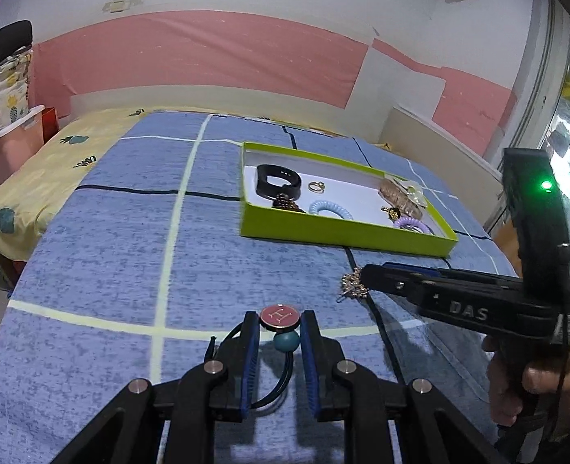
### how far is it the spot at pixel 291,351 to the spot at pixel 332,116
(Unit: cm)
Estimated: 154.2 centimeters.

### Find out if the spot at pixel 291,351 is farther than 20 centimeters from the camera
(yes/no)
no

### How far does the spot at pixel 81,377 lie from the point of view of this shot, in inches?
3.5 inches from the camera.

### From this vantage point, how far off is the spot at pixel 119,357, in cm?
I'd say 10.9 centimeters.

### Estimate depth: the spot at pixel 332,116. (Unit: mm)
Somewhere near 1417 millimeters.

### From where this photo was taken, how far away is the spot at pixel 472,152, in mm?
That's 855 millimeters.

